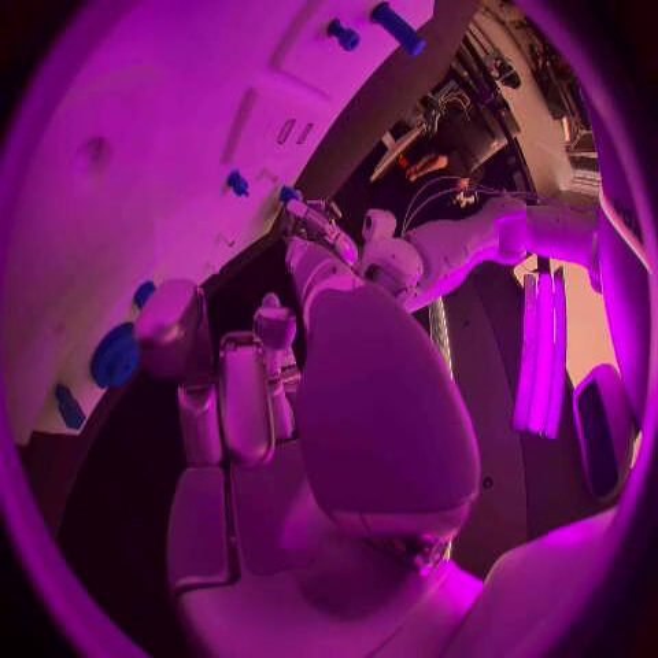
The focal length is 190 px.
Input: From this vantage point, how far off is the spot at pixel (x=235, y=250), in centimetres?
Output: 26.6 cm
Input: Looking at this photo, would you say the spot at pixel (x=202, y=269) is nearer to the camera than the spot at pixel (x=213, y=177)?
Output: no
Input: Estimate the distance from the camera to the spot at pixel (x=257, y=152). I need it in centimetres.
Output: 13.1 cm
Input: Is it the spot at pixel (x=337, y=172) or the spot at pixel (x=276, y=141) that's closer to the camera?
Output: the spot at pixel (x=276, y=141)
